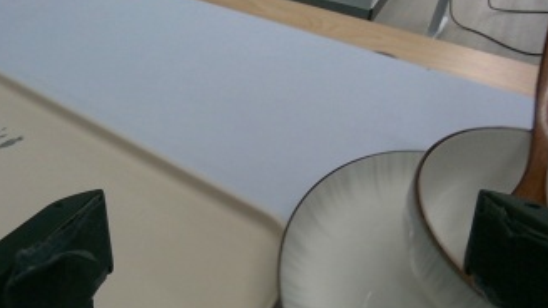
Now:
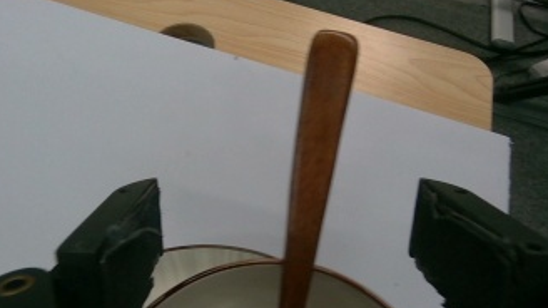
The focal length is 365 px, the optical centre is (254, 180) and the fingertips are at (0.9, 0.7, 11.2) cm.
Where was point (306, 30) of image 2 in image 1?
[464, 60]
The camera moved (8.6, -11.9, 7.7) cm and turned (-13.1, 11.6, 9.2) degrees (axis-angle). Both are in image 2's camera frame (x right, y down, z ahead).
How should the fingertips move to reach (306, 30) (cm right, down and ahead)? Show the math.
Match in image 1: (464, 60)
Lens distortion: small
Without the rotation = (464, 60) rotated by (13.1, -11.6, -9.2) degrees = (364, -54)
Parallax in y = -54 - 30 = -84 px
Pixels from centre = -54 - 180 = -234 px
Depth = (focal length * move down - pixels from centre * move ahead) / parallax = (365 * (-11.9) - (-234) * 7.7) / (-84) = (-4343.5 - (-1801.8)) / (-84) = -2541.7 / (-84) = 30.3 cm
Right of the camera = (x - centre x) * depth / focal length = (306 - 254) * 30.3 / 365 = 4.3 cm
Down from the camera = (y - centre y) * depth / focal length = (30 - 180) * 30.3 / 365 = -12.5 cm
Offset = (right, down, depth) - fingertips = (4.3, -12.5, 30.3) - (0.9, 0.7, 11.2) = (3.4, -13.2, 19.1) cm
Is that point where the fingertips would close? no
